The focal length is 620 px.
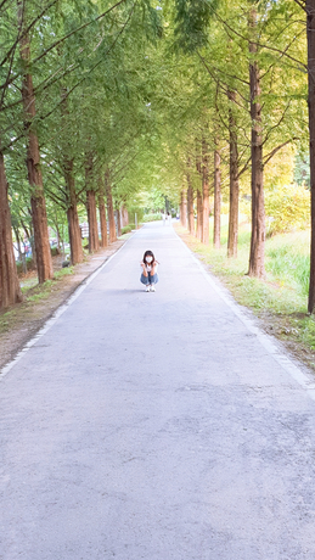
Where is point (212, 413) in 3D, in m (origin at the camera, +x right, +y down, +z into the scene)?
(0.52, 1.28, 6.07)

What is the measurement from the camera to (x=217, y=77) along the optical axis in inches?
606

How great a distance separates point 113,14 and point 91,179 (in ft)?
52.1

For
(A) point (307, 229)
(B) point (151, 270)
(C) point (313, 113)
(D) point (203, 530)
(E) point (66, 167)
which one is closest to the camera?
(D) point (203, 530)

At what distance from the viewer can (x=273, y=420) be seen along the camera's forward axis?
5793 millimetres

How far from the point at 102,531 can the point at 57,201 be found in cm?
2377

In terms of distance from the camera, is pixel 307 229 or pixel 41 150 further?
pixel 307 229

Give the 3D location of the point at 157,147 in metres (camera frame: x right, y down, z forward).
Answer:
(0.00, -6.77, 31.38)

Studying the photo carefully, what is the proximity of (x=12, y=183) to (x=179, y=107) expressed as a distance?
547cm

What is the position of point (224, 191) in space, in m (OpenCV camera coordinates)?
(4.59, -6.08, 42.44)

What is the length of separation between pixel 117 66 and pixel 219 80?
4357mm

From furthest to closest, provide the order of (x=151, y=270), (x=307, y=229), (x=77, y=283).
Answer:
(x=307, y=229) → (x=77, y=283) → (x=151, y=270)

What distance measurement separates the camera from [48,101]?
16.9 metres

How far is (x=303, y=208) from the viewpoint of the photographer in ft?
111

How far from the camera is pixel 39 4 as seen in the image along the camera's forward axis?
488 inches

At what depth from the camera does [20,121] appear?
14.0m

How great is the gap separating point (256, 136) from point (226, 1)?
400 cm

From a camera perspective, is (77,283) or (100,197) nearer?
(77,283)

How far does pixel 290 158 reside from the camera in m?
25.9

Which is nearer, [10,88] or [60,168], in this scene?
[10,88]

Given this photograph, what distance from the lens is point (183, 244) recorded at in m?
36.0

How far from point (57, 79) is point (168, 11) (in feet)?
9.86

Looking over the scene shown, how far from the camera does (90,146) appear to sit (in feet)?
75.7
